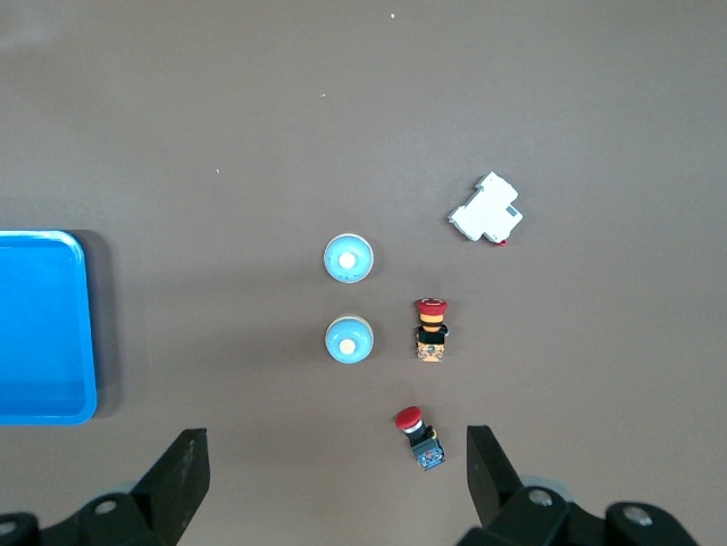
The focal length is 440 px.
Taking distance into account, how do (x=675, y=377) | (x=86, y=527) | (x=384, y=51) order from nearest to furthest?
(x=86, y=527), (x=384, y=51), (x=675, y=377)

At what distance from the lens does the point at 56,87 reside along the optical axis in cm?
56.2

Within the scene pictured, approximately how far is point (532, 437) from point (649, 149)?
15.92 inches

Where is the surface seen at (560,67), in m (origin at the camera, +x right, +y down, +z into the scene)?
(0.239, -0.255, 0.536)

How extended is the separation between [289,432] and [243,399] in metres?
0.079

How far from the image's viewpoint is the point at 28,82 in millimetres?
562

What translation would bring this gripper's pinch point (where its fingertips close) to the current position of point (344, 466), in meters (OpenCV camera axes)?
(-0.019, 0.211, 0.455)

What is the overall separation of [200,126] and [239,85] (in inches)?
2.84

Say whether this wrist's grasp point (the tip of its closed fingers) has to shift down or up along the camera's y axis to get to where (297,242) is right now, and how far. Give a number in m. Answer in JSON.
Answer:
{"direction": "up", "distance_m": 0.102}

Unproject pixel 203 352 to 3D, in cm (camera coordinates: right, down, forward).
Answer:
(-22.3, 10.6, 60.4)

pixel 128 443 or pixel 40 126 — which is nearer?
pixel 40 126

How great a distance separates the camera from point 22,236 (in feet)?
1.820

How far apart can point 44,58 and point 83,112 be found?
7.9 centimetres

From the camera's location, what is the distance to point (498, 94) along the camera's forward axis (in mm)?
544

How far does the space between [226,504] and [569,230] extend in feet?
2.003

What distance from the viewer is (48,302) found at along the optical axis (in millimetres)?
598

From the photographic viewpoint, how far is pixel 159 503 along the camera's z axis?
11.5 centimetres

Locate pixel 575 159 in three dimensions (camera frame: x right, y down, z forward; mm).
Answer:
(263, -145, 550)

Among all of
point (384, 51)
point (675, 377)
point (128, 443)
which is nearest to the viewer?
point (384, 51)

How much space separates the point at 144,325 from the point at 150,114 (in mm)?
281

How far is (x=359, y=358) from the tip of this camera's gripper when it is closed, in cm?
40.7

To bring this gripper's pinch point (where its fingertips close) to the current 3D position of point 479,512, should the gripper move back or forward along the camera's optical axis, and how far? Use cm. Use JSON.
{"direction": "back", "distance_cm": 3.1}

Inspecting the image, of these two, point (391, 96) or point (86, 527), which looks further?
point (391, 96)

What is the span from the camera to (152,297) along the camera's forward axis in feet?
1.954

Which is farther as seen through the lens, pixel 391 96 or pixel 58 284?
pixel 58 284

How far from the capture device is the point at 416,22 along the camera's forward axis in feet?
1.758

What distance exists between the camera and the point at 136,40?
1.806 feet
